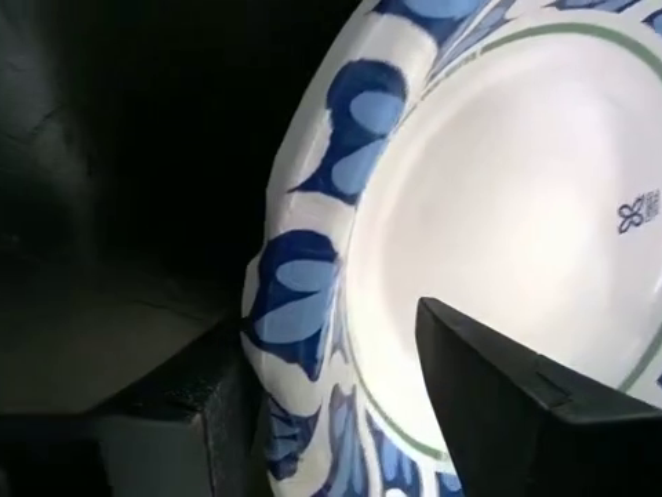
Depth-wise, the spot at pixel (374, 240) or the spot at pixel (181, 65): which comes first? -> The spot at pixel (181, 65)
The spot at pixel (19, 169) closer than the spot at pixel (593, 138)? -> Yes
How far apart, point to point, are the spot at pixel (593, 138) and the spot at pixel (134, 309)? -> Around 14.0 cm
Tell me how far it is between the spot at pixel (374, 240) and the spot at pixel (534, 182). -> Around 5.5 cm
i need the depth for the spot at pixel (440, 246) -> Around 13.1 cm
distance from camera to the spot at pixel (534, 182)? -> Around 13.7 cm
